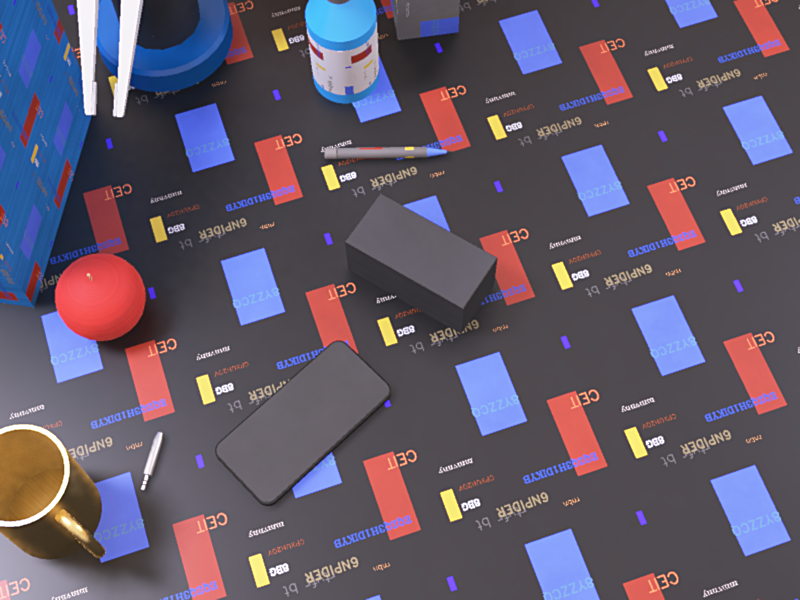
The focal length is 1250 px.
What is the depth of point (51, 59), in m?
1.123
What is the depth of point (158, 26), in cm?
120.6
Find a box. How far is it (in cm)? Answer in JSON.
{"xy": [421, 263], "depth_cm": 111.1}
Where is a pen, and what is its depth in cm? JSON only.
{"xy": [382, 152], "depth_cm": 121.5}
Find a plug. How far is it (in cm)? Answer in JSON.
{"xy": [152, 458], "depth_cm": 109.1}
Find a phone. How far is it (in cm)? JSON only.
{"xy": [302, 422], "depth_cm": 110.2}
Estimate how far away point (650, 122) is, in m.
1.237
